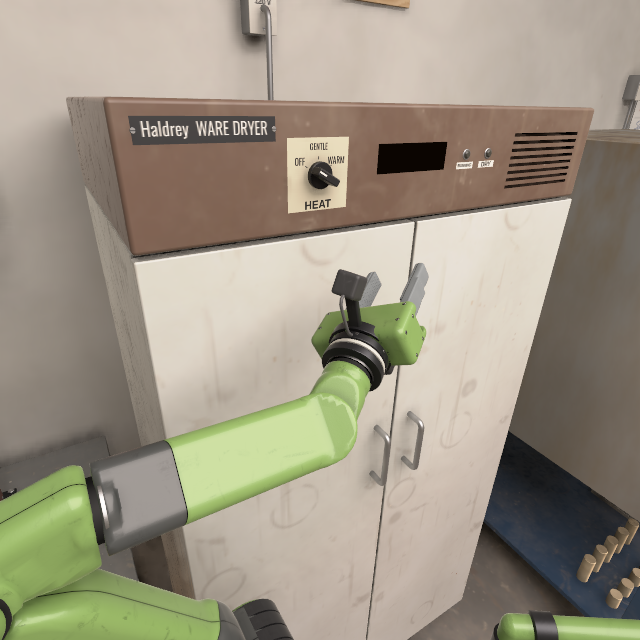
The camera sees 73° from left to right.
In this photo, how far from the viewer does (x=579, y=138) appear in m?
0.81

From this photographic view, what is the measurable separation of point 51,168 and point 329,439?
88.9 cm

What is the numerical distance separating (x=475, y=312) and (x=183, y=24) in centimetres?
86.2

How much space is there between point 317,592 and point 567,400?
88.9 cm

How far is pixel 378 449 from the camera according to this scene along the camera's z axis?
870 millimetres

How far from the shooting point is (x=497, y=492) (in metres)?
1.81

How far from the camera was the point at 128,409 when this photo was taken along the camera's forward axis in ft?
3.98

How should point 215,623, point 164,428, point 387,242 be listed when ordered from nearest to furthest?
point 215,623 < point 164,428 < point 387,242

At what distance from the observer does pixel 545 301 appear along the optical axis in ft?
4.19

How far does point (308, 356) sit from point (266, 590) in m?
0.53

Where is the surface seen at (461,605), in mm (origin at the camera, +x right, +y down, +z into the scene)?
(513, 1035, 1567)

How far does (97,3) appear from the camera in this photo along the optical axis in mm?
837

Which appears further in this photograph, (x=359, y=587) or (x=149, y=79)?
(x=359, y=587)

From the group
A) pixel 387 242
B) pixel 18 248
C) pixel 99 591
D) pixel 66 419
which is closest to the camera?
pixel 99 591

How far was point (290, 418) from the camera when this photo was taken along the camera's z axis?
1.161 feet

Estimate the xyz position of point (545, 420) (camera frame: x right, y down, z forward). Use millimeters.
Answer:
(713, 318, 1366)

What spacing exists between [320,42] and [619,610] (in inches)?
75.86

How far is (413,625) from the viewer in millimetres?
1342

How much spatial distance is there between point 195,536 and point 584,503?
1.72 meters

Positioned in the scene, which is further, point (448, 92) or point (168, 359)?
point (448, 92)

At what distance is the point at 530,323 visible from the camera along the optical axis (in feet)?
3.23

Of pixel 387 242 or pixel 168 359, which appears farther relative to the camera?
pixel 387 242

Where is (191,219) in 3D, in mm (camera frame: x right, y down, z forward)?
(-148, -116, 498)
